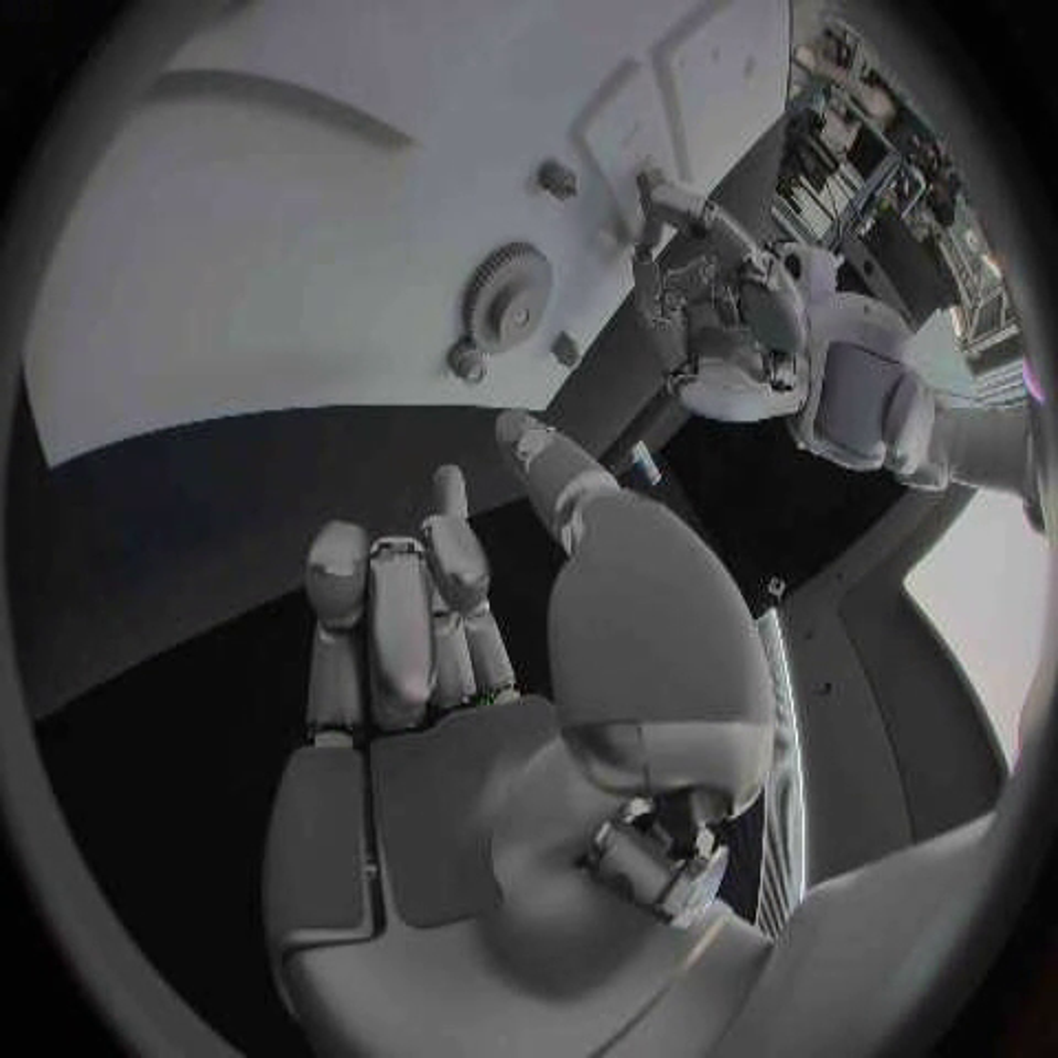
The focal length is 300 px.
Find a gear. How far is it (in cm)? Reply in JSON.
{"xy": [505, 303], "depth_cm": 14.3}
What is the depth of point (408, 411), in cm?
17.4
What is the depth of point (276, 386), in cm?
9.7
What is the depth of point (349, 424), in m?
0.143
